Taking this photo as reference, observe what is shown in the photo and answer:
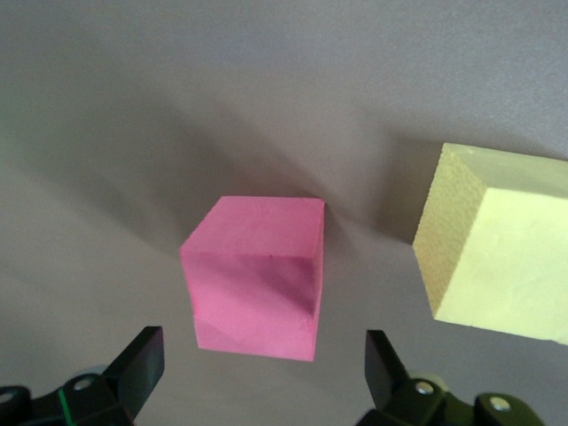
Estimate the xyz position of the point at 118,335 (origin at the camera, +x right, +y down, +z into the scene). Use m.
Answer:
(-0.133, 0.093, 0.270)

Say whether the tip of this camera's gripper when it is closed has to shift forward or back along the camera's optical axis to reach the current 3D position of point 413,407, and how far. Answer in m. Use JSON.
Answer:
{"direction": "back", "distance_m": 0.069}

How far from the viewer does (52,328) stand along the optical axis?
0.281 meters

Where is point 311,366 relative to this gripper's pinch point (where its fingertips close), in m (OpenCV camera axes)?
(0.028, 0.046, 0.083)

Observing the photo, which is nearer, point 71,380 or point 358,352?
point 71,380

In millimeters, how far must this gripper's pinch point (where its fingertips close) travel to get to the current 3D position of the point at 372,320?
85

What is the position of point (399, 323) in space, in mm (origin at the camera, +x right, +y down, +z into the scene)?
(71, 67, 216)

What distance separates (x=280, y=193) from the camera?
0.192 m

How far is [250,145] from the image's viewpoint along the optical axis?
183 mm

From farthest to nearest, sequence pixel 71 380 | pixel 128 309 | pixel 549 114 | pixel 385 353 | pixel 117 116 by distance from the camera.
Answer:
1. pixel 128 309
2. pixel 117 116
3. pixel 549 114
4. pixel 385 353
5. pixel 71 380

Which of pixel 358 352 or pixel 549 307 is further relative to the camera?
pixel 358 352

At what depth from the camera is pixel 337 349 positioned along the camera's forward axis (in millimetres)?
234

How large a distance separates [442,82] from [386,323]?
0.470 feet

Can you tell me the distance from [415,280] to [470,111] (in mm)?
96

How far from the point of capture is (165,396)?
0.966 ft

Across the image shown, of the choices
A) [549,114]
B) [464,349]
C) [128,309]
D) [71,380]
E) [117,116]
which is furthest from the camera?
[128,309]

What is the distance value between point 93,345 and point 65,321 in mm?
30

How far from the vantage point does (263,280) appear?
0.479 feet

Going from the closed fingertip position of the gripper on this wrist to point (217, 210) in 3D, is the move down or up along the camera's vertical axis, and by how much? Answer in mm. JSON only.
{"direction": "up", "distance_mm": 65}

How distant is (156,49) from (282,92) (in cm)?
6.6

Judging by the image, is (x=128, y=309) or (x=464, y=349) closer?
(x=464, y=349)

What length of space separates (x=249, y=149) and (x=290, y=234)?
5.6 cm

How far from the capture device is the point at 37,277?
0.257 metres

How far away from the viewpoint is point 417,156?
170 millimetres

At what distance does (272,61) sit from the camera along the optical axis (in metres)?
0.162

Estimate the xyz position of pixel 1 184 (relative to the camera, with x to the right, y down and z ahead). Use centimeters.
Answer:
(-18.8, -2.1, 22.4)

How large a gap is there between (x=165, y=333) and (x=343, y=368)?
13.4cm
